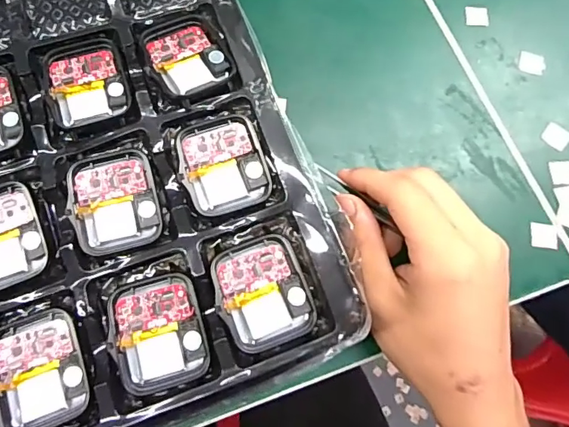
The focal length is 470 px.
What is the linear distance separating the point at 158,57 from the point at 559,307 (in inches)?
17.88

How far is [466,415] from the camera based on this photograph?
28.3 cm

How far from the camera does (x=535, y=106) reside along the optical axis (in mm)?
356

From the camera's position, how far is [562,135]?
35.4cm

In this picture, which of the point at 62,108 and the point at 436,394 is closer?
the point at 62,108

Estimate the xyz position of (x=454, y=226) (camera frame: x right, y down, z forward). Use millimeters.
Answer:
(85, 4, 260)

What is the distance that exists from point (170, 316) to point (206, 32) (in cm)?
13.4

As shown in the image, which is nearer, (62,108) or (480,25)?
(62,108)

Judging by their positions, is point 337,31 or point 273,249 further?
point 337,31

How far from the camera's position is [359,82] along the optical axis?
0.341m

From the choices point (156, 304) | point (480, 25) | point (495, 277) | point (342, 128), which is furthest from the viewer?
point (480, 25)

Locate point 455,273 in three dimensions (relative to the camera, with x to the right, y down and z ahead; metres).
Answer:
(0.080, 0.026, 0.249)

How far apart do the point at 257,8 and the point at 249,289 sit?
229mm

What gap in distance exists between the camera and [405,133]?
1.107 feet

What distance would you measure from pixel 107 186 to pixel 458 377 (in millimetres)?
203

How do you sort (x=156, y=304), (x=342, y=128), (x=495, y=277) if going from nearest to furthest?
(x=156, y=304) → (x=495, y=277) → (x=342, y=128)

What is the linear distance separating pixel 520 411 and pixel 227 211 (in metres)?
0.202

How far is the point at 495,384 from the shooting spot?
281 mm

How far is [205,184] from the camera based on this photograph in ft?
0.687

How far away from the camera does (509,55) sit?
362mm

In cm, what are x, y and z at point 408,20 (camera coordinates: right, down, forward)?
(9.2, -14.9, 35.5)

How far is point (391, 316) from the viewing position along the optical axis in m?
0.269
